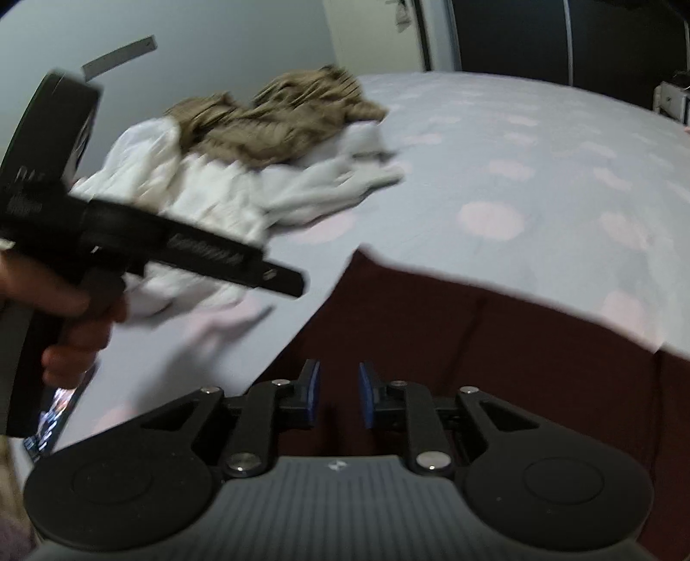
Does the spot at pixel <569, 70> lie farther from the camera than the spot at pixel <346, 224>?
Yes
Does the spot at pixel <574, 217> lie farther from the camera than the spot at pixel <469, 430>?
Yes
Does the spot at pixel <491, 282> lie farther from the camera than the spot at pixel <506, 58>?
No
